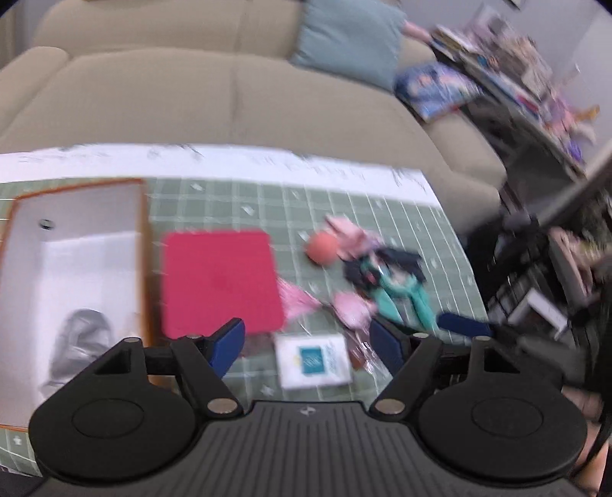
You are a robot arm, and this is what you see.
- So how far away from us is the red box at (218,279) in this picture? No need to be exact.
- About 0.28 m.
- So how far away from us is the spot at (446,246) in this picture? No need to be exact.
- About 0.63 m.
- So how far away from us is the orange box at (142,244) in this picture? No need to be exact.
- About 0.29 m.
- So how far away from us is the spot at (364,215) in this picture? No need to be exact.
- About 0.59 m.
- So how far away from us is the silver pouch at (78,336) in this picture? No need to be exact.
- About 0.25 m.
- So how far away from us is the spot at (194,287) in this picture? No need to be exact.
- About 0.27 m.
